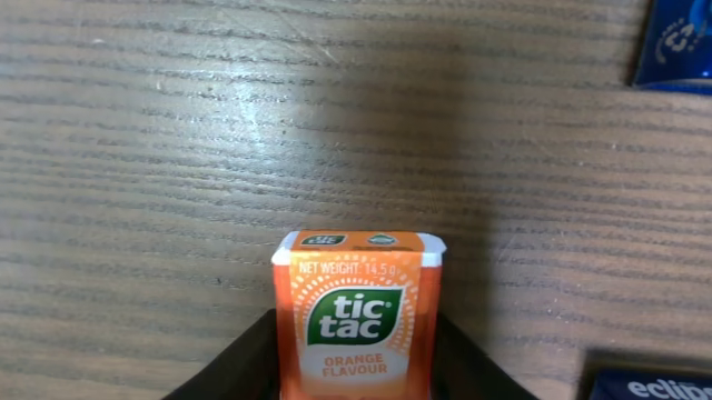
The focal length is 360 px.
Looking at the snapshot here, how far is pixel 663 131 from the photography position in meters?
0.086

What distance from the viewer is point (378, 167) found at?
0.088 meters

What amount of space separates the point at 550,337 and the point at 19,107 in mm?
146

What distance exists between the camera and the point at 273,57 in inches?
3.22

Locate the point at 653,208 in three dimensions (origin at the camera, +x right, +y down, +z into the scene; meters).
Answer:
(0.077, 0.002, 0.090)

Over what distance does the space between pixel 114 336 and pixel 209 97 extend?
0.071m

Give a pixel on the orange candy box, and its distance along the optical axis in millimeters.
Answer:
(356,317), 78 millimeters

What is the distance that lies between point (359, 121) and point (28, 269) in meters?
0.094

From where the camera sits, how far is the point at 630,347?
10.0 cm

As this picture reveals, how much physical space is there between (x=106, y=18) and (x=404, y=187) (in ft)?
0.255

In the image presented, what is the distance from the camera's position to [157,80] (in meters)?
0.082

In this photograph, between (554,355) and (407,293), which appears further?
(554,355)

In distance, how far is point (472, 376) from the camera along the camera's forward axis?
6.4cm

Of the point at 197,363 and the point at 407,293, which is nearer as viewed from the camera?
the point at 407,293

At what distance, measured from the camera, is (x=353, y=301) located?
78 millimetres

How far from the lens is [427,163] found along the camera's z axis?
88mm

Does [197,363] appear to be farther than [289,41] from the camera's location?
Yes

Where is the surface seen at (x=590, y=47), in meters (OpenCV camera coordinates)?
(0.056, -0.035, 0.082)
